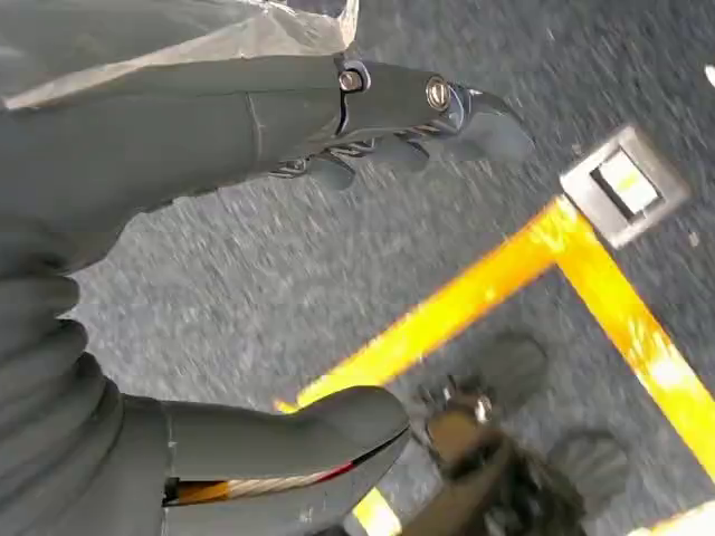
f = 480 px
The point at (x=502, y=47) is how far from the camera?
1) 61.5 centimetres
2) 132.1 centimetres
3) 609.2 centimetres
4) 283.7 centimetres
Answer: 1
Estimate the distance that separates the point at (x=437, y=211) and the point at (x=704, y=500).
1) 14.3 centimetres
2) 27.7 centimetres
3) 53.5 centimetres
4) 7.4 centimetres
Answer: 3
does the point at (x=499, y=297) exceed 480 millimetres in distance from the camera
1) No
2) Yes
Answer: 2
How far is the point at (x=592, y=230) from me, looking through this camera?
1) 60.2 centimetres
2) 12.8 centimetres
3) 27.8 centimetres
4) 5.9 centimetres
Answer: 1
